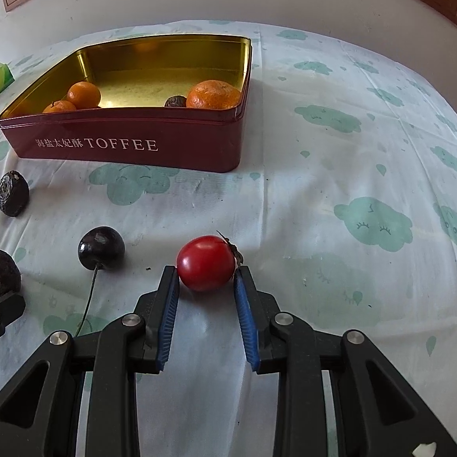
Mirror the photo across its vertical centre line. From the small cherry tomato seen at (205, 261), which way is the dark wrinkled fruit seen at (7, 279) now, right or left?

right

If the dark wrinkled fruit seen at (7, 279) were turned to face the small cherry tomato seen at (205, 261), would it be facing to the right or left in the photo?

right

